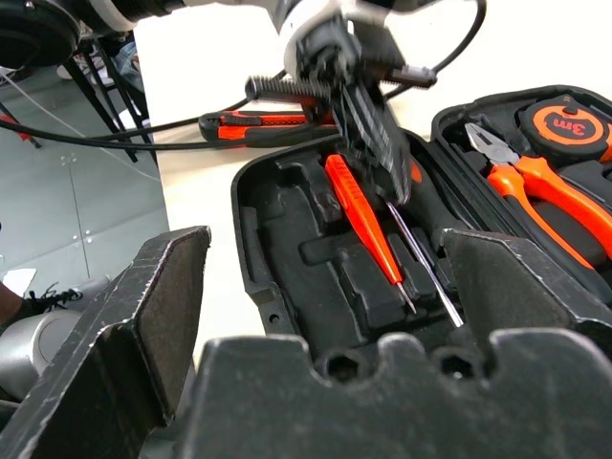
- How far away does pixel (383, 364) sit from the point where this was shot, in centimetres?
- approx. 5.1 cm
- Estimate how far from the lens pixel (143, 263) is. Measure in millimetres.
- approx. 71 mm
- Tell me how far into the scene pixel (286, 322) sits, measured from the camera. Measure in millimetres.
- approx. 187 mm
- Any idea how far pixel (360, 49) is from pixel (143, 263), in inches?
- approx. 6.8 in
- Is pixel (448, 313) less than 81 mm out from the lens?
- no
